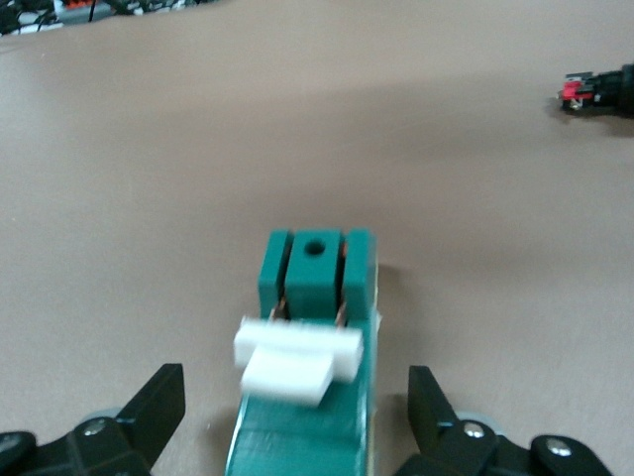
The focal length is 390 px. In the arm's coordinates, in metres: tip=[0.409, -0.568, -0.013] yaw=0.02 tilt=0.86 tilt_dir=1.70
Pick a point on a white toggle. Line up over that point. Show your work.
White toggle: pixel (295, 359)
Where the gripper would land: (296, 387)
Gap right in the image ≈ 0.011 m
Gap up in the image ≈ -0.013 m (measured in the arm's xy plane; from this camera angle, the point appears above the landing spot)
Image right, in the arm's axes = (cos(yaw), sin(yaw)) = (cos(0.02), sin(0.02)) = (1.000, 0.020)
Image up, in the arm's axes = (-sin(yaw), cos(yaw)) = (-0.020, 1.000)
Move = gap right × image right + gap up × image up = 0.011 × (1.000, 0.020) + (-0.013) × (-0.020, 1.000) = (0.011, -0.013) m
Target = tip + move = (0.409, -0.568) + (0.011, -0.013) = (0.420, -0.581) m
Length of the move = √(0.011² + (-0.013)²) = 0.017 m
Lined up before moving (within 0.02 m)? 0.017 < 0.02, so yes
